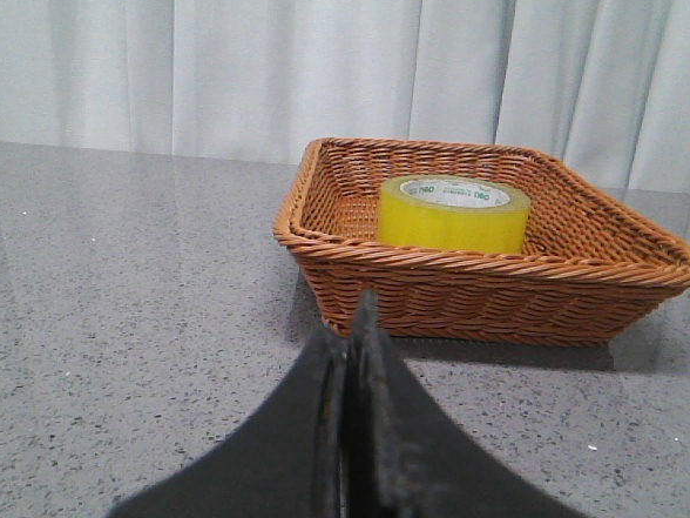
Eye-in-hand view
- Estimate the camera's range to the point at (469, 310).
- 0.325 meters
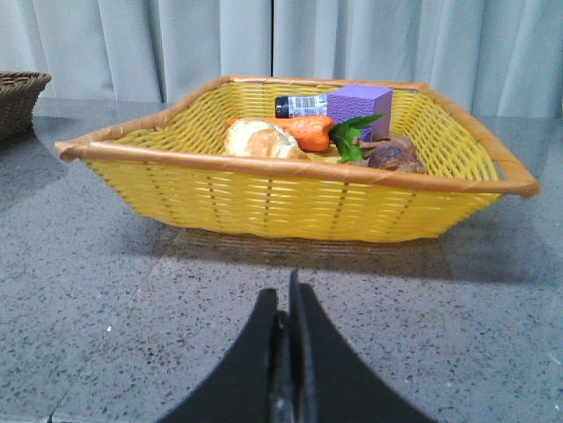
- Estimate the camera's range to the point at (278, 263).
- 0.303 meters
